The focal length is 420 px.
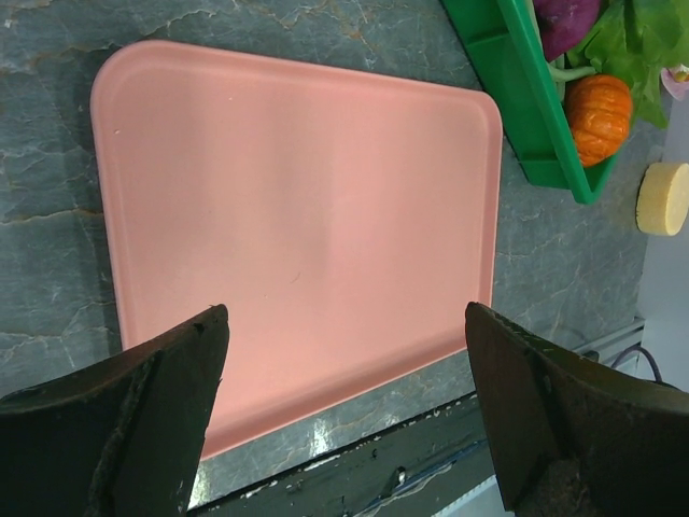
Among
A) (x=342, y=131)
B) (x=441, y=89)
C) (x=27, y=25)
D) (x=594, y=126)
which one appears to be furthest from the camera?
(x=594, y=126)

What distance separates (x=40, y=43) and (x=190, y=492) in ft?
0.613

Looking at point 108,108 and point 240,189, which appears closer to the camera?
point 108,108

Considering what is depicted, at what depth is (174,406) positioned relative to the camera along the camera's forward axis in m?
0.104

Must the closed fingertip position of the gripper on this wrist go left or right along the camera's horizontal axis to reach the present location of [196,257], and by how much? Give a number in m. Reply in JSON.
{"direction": "left", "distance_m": 0.082}

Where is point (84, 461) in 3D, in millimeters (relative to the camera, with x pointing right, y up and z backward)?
(-45, -34, -70)

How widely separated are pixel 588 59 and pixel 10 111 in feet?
1.420

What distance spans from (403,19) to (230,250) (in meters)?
0.199

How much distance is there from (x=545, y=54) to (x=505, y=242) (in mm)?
172

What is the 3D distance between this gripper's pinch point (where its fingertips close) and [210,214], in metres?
0.118

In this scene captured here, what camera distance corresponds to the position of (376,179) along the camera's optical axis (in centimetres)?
29.7

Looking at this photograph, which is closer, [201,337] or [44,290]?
[201,337]

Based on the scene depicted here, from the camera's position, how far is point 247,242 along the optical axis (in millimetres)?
246

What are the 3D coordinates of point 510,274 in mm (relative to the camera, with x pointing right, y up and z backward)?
(165, -15, -436)

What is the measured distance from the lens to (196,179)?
22.1cm

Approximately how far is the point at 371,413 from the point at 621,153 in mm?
487

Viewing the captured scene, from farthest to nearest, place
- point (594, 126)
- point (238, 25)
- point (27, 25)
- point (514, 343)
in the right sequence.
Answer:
point (594, 126) > point (238, 25) > point (27, 25) > point (514, 343)

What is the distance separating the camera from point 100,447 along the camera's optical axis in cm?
7.4

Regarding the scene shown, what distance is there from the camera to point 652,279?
0.719 meters

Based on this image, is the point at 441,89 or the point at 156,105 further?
the point at 441,89

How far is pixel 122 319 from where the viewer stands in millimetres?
200

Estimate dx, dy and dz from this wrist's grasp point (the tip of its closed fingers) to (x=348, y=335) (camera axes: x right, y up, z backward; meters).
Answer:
(0.000, -0.035, -0.158)

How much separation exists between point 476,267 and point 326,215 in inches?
7.01

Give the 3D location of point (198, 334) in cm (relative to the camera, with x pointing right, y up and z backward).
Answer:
(-4.4, -2.2, -12.1)

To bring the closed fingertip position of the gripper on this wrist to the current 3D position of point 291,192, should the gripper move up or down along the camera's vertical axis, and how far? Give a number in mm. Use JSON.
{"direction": "up", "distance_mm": 61}

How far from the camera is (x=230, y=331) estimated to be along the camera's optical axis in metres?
0.249

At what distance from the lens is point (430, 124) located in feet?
1.051
